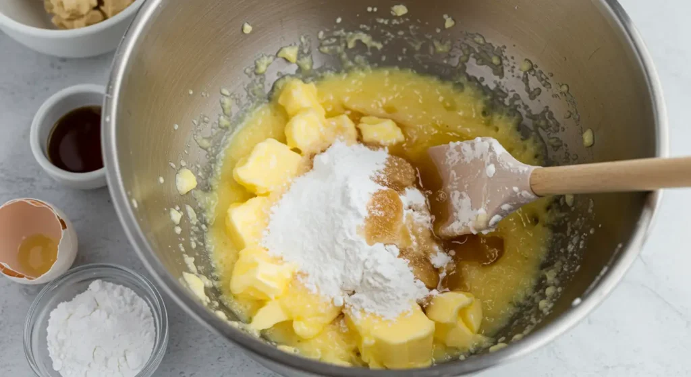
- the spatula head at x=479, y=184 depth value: 47.3 centimetres.
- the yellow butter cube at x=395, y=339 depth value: 44.8 centimetres.
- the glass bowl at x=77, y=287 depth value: 49.0 centimetres.
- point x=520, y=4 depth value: 48.4 centimetres.
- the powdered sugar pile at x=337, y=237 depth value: 47.1 centimetres.
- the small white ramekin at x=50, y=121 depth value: 50.8 centimetres.
